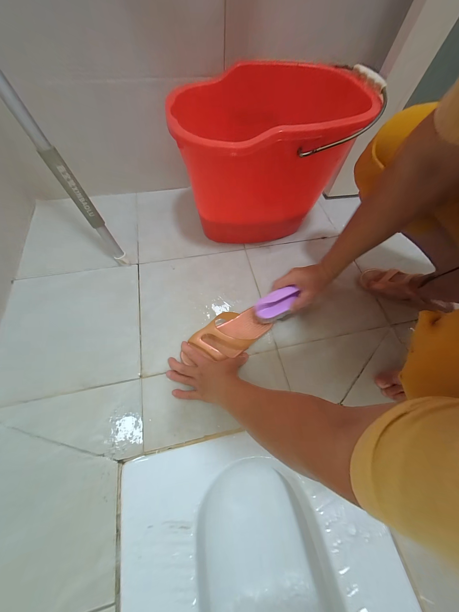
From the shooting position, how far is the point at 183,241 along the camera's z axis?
591 millimetres

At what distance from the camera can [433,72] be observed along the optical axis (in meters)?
0.432

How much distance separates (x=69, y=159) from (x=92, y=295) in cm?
52.7

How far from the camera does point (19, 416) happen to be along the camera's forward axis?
0.382m

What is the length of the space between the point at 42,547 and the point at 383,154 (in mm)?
823

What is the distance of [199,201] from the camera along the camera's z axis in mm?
470

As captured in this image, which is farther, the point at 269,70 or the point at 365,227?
the point at 269,70

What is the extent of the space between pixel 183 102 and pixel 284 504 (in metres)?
0.931

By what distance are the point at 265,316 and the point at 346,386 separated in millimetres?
227

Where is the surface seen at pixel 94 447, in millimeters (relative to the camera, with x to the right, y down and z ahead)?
(-248, 259, 373)

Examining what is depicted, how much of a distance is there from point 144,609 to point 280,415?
36.1 cm

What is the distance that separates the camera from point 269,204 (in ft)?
1.536

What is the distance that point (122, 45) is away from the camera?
1.250ft

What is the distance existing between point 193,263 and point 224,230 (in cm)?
12.3

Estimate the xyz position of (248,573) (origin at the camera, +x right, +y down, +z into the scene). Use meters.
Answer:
(0.039, 0.539, 0.411)

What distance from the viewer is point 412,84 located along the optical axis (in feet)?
1.468

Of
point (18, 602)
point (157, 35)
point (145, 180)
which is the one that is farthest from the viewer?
point (145, 180)

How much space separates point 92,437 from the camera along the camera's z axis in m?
0.380

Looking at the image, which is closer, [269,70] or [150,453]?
[150,453]

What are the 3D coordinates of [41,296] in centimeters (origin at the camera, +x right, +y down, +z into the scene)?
(-46.9, -2.3, 50.9)

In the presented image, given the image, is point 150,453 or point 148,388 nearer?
point 150,453

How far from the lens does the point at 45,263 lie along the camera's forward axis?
0.540 metres

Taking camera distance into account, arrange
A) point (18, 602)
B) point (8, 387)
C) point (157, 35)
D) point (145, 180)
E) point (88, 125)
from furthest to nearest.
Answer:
1. point (145, 180)
2. point (88, 125)
3. point (8, 387)
4. point (157, 35)
5. point (18, 602)
